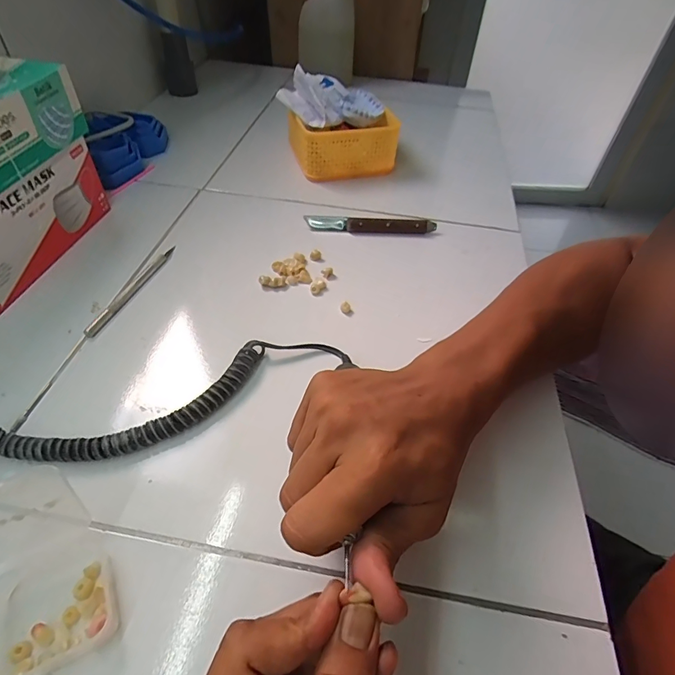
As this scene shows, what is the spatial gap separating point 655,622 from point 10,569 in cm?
42.6

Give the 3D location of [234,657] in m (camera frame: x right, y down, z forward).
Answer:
(-0.039, 0.123, 0.163)

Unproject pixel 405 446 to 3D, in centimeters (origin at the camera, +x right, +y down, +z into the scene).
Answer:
(3.3, 5.4, 20.8)

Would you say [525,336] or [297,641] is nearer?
[297,641]

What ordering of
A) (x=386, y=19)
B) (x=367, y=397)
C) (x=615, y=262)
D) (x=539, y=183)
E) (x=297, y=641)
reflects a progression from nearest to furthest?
1. (x=297, y=641)
2. (x=367, y=397)
3. (x=615, y=262)
4. (x=386, y=19)
5. (x=539, y=183)

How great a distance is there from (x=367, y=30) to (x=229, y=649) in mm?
901

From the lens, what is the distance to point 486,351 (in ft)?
0.916

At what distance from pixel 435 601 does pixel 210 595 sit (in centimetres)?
13.0

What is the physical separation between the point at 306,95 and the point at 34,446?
1.614 feet

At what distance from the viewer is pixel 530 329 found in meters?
0.294

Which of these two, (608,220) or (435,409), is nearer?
(435,409)

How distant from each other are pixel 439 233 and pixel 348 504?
371mm

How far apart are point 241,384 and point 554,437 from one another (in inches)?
9.68

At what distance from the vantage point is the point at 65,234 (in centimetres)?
42.9

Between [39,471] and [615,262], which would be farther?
[615,262]

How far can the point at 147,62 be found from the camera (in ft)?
2.201

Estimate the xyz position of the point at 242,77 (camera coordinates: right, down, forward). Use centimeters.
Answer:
(-18.1, -49.3, 80.6)

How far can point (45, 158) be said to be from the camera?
15.27 inches

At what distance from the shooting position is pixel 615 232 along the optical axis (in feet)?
6.490

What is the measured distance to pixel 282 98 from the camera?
53.1cm

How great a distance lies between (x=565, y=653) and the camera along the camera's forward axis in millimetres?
232

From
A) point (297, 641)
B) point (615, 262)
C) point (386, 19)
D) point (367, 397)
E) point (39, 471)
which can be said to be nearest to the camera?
point (297, 641)

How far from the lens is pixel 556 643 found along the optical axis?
0.772 ft
